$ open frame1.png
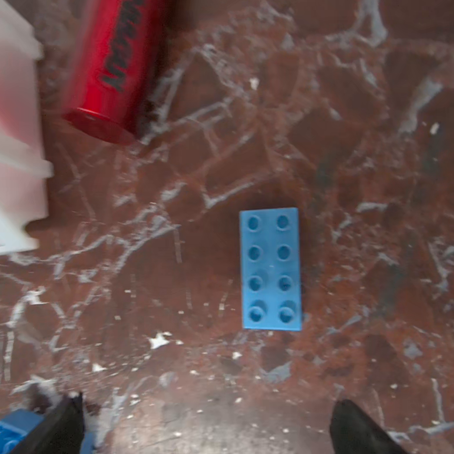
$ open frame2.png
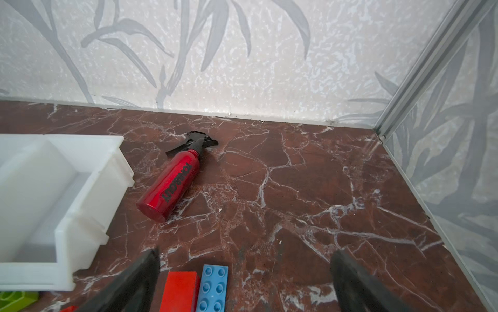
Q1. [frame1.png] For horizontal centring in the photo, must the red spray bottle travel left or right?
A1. right

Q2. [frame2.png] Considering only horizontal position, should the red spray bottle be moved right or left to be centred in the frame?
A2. right

